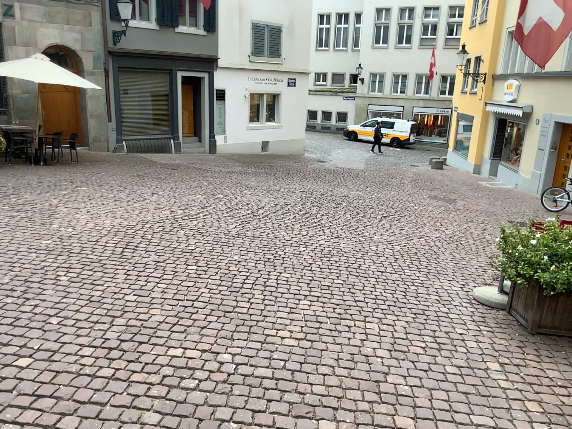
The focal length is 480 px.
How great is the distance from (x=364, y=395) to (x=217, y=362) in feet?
2.93

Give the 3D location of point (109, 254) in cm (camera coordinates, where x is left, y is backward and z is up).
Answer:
(173, -479, -40)

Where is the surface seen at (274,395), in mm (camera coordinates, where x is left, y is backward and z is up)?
(35, -2592, -983)

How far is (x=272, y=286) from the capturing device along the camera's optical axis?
4.33 metres

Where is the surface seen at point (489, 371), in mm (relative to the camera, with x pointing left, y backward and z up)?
(-1350, -3094, -1014)

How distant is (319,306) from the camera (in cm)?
396

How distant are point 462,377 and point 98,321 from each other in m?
2.43

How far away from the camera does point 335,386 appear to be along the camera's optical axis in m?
2.73

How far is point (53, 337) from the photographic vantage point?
3014mm

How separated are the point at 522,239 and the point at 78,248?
423 cm

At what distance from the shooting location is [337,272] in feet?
16.1

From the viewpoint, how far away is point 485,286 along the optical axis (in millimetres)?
4816

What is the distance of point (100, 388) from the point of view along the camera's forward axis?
251 cm

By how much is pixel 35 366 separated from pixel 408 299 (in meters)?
3.02

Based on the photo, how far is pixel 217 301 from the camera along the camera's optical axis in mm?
3848

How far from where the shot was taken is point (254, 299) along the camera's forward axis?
3.97 m

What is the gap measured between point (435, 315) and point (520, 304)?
2.46 feet
